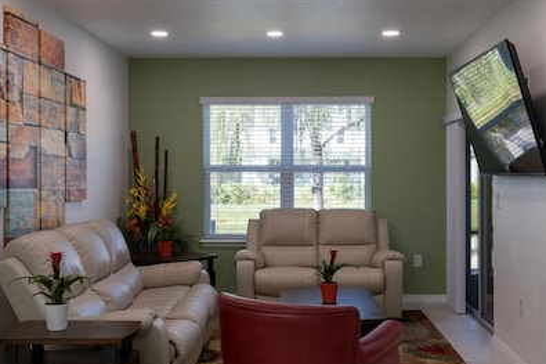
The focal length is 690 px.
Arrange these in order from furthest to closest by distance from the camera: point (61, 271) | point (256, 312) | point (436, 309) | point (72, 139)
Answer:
point (436, 309), point (72, 139), point (61, 271), point (256, 312)

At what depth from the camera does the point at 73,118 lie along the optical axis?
518 centimetres

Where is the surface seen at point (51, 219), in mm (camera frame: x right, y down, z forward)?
(-1491, 254, 4679)

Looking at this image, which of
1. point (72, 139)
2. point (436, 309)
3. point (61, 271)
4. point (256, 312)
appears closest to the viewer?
point (256, 312)

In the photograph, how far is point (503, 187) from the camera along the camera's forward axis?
489 cm

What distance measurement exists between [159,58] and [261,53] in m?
1.06

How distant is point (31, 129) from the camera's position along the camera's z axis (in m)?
4.37

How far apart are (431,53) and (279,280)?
2662 millimetres

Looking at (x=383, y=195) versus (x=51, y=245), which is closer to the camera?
(x=51, y=245)

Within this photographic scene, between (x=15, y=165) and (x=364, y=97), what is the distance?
377 centimetres

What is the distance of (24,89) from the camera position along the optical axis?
14.0ft

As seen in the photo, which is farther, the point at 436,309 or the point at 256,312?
the point at 436,309

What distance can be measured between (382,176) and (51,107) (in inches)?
135

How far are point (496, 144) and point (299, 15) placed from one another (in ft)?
5.68

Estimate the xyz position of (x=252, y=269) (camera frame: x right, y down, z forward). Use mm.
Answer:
(-181, 767, 6021)

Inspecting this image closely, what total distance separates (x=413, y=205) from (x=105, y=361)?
14.6 feet

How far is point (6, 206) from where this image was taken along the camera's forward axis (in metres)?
4.03

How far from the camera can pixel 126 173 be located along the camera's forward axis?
22.4 feet

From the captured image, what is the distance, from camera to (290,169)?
6.99 meters

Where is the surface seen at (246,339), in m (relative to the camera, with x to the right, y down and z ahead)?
(-0.10, 0.62, 2.70)

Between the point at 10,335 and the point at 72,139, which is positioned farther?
the point at 72,139

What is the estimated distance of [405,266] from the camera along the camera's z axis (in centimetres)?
690

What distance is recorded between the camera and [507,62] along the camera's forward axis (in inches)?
146
